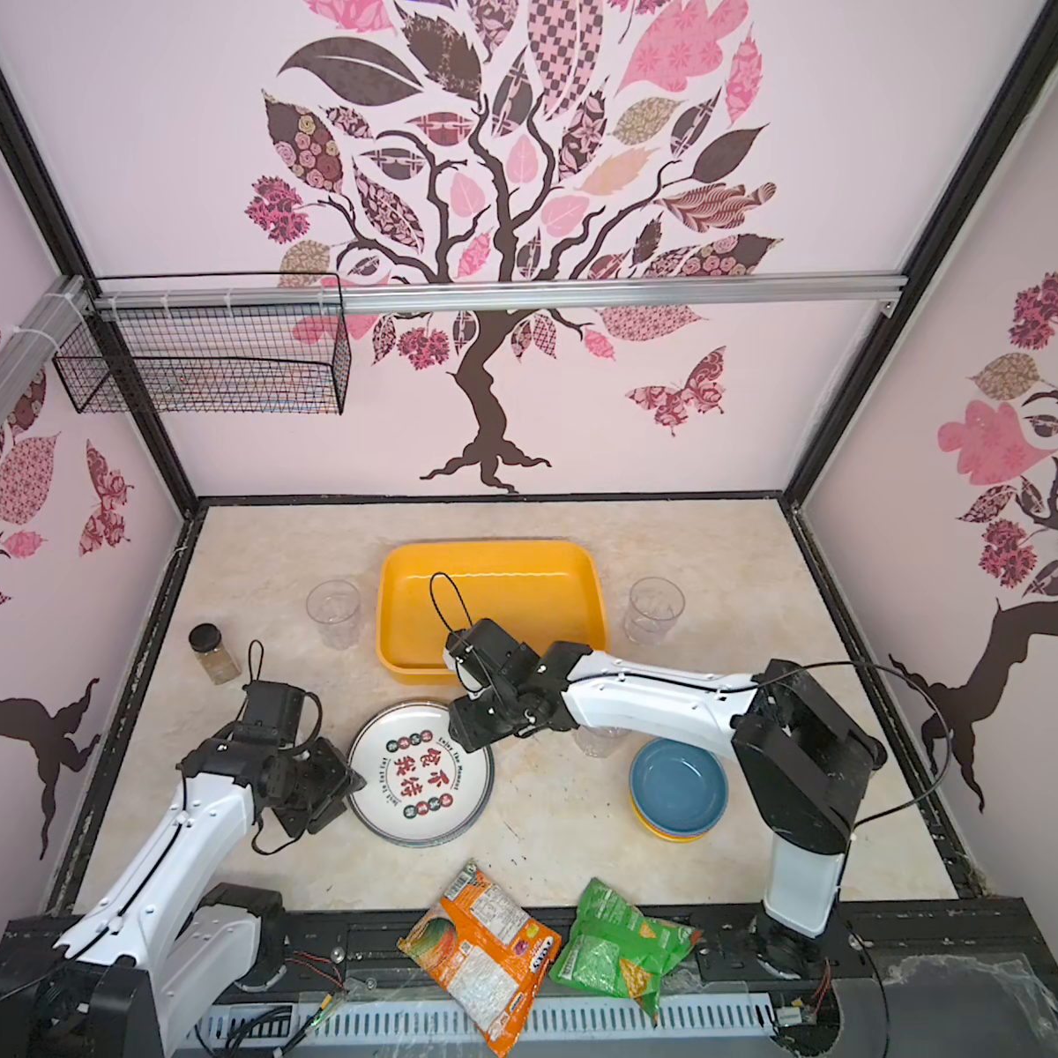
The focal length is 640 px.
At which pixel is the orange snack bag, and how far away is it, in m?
(486, 950), 0.736 m
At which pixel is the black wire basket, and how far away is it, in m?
(261, 361), 0.812 m
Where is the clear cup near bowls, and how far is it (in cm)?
(599, 742), 88.9 cm
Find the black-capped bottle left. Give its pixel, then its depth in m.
(218, 664), 0.937 m
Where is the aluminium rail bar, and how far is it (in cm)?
(54, 320), 82.9 cm
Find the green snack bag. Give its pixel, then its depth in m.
(614, 948), 0.710 m
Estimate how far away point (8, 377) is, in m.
0.748
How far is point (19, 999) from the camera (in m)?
0.399
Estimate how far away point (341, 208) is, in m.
0.867
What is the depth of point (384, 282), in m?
0.947
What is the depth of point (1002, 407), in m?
0.798
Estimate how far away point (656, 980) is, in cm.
68.1
